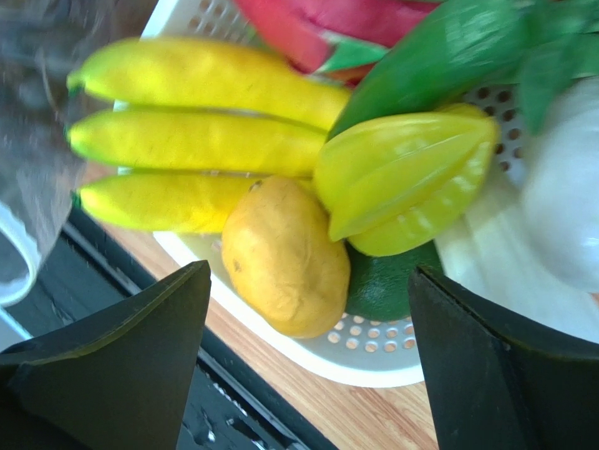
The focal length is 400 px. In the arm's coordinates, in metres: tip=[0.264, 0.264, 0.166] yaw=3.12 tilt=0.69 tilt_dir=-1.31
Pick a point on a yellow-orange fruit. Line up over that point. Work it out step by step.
Yellow-orange fruit: pixel (285, 258)
Spot straight below the gripper: (330, 234)
Offset right in the picture ≈ -0.020 m
Offset up in the picture ≈ -0.009 m
Picture right, in the arm's axes = (cos(yaw), sin(yaw)) = (cos(3.12), sin(3.12)) = (-1.000, 0.022)
Picture up, in the arm's axes = (-sin(yaw), cos(yaw)) = (-0.022, -1.000)
Move = offset right * picture right + offset up * picture up = -0.020 * (-1.000, 0.022) + (-0.009) * (-0.022, -1.000) = (0.020, 0.009) m
Goal = tip + move = (0.264, 0.264) + (0.020, 0.009) = (0.284, 0.273) m
Distance to move = sqrt(0.020^2 + 0.009^2) = 0.022 m
Lined up to begin with (within 0.02 m)? 0.022 >= 0.02, so no
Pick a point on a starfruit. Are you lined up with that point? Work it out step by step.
Starfruit: pixel (400, 177)
Spot straight below the gripper: (330, 234)
Offset right in the picture ≈ 0.032 m
Offset up in the picture ≈ 0.033 m
Picture right, in the arm's axes = (cos(yaw), sin(yaw)) = (cos(3.12), sin(3.12)) = (-1.000, 0.022)
Picture up, in the arm's axes = (-sin(yaw), cos(yaw)) = (-0.022, -1.000)
Move = offset right * picture right + offset up * picture up = 0.032 * (-1.000, 0.022) + 0.033 * (-0.022, -1.000) = (-0.033, -0.032) m
Goal = tip + move = (0.264, 0.264) + (-0.033, -0.032) = (0.231, 0.232) m
Distance to move = sqrt((-0.033)^2 + (-0.032)^2) = 0.046 m
Lined up (within 0.02 m)? 0.046 >= 0.02, so no
